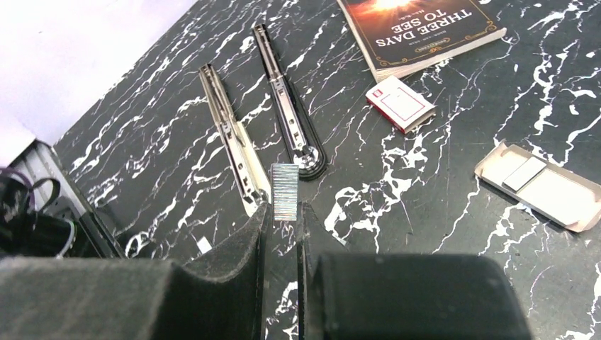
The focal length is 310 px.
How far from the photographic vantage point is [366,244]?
278 mm

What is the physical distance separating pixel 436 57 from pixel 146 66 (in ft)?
1.773

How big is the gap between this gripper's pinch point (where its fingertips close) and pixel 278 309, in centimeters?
16.8

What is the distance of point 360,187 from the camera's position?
0.308 metres

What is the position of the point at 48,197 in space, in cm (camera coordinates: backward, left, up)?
(-48.7, 40.5, -3.9)

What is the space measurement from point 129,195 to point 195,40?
1.086 feet

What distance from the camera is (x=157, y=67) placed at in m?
0.590

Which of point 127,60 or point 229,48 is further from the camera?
point 127,60

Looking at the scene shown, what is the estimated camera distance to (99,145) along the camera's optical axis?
0.529 m

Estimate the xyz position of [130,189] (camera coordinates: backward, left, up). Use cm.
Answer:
(-43.9, 24.6, -2.3)

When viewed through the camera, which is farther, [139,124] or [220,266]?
[139,124]

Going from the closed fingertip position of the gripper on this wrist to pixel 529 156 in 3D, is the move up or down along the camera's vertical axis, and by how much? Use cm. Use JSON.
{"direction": "up", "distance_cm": 3.2}

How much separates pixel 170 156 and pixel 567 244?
0.449 metres

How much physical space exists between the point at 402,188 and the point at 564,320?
14.6 cm

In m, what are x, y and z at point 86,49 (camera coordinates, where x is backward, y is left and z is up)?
(-0.596, 0.422, 0.243)

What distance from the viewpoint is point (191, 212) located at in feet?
1.227

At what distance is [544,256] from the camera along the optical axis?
22.5 cm

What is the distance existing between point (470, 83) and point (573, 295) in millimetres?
211

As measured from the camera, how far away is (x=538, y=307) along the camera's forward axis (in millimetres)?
212

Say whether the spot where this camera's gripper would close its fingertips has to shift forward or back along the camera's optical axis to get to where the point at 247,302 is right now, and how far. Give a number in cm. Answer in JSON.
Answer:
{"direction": "back", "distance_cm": 7.8}

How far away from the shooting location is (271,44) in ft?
1.451

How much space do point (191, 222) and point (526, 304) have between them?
0.329 metres

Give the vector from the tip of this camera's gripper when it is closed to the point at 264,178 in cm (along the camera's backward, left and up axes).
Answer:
(-20.1, 3.3, 1.1)

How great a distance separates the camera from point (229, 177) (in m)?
0.379

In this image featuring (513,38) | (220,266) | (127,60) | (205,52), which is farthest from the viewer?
(127,60)

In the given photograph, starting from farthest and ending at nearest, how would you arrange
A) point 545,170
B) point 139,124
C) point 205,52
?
point 205,52, point 139,124, point 545,170
